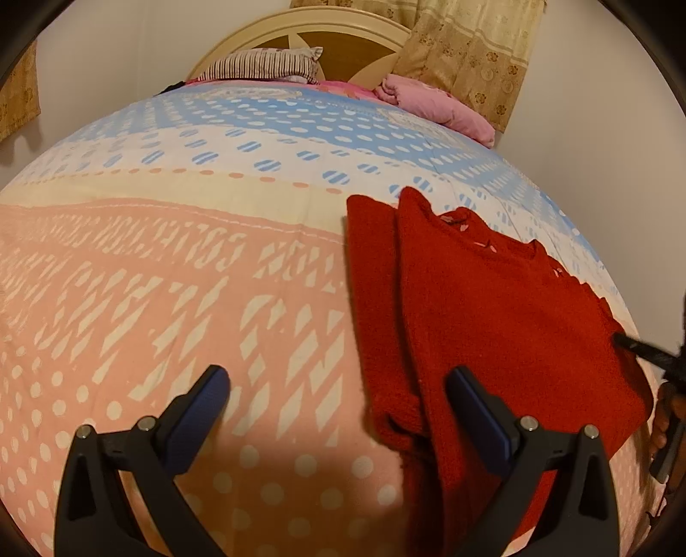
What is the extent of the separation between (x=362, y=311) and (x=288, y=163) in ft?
0.659

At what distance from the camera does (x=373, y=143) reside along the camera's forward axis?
38.9 centimetres

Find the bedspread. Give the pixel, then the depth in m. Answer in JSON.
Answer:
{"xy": [171, 266], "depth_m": 0.142}

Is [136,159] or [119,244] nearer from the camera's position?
[119,244]

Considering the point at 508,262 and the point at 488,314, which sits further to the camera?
the point at 508,262

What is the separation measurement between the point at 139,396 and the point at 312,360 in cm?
9.0

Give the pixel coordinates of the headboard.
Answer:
(343, 34)

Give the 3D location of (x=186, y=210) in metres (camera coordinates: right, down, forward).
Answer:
(-0.117, -0.064, 0.175)

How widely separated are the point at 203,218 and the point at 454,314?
0.183 m

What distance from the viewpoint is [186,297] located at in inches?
5.19

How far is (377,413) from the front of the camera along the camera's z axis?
0.105 meters

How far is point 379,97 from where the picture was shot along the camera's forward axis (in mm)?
1021

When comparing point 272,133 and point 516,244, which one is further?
point 272,133

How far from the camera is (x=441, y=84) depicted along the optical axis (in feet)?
3.480

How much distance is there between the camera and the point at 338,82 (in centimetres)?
106.5

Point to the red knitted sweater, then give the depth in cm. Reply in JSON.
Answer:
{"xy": [492, 325], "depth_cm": 13.9}

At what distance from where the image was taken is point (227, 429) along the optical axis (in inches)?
3.74

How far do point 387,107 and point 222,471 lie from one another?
1093 millimetres

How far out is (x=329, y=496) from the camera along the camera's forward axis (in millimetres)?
84

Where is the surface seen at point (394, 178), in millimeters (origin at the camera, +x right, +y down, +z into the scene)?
(73, -138, 291)
